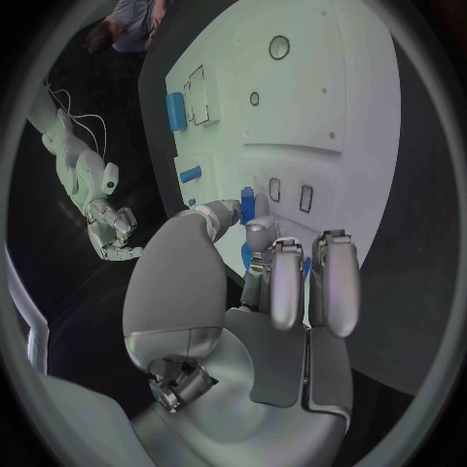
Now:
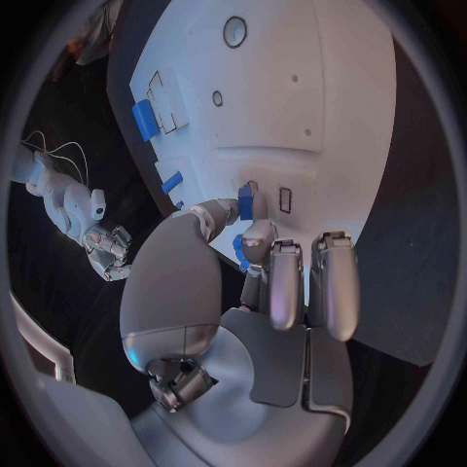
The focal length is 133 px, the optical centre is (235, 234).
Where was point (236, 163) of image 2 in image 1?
[262, 161]
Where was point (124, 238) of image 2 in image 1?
[129, 221]
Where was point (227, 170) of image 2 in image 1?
[251, 168]
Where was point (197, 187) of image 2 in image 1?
[214, 185]
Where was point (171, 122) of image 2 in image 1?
[205, 113]
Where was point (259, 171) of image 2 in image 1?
[284, 169]
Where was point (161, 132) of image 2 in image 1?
[189, 126]
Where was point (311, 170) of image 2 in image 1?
[332, 171]
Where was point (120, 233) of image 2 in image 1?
[126, 214]
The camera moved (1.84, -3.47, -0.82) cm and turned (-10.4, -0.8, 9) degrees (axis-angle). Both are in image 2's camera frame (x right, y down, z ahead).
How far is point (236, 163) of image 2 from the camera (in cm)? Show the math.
In image 1: (262, 161)
Lens distortion: too large to triangulate
Depth by eye ≈ 13.5 cm
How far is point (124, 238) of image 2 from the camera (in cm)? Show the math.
In image 1: (129, 221)
Lens distortion: too large to triangulate
Depth by eye ≈ 24.5 cm
